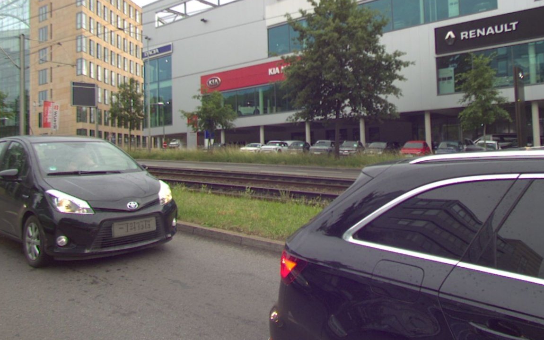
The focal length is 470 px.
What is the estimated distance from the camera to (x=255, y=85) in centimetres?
4795

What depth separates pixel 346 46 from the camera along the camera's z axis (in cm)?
2713

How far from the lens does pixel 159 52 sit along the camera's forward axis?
194ft

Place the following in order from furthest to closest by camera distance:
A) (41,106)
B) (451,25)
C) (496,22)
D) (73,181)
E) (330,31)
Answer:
1. (41,106)
2. (451,25)
3. (496,22)
4. (330,31)
5. (73,181)

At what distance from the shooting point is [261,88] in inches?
1879

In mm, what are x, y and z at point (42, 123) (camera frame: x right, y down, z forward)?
(-34052, -6824, 72136)

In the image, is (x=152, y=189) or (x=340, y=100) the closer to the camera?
(x=152, y=189)

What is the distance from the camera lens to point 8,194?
237 inches

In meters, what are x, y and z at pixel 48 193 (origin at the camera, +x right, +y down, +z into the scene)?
(-2.50, 0.24, 5.50)

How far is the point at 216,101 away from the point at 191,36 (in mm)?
21020

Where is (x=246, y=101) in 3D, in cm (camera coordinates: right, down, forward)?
(-346, -912, 6460)

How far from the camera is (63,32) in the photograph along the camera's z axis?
2934 inches

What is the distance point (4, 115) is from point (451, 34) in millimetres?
65831

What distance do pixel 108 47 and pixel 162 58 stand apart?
2622cm

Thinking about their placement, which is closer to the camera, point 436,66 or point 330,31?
point 330,31

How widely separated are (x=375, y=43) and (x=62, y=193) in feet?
80.1

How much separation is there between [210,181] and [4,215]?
1121cm

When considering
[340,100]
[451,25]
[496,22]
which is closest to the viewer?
[340,100]

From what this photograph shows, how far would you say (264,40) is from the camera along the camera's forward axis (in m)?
47.3

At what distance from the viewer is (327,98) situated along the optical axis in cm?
3019

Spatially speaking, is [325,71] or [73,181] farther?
[325,71]

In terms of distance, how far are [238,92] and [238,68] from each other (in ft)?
8.08

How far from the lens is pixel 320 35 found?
27017 mm
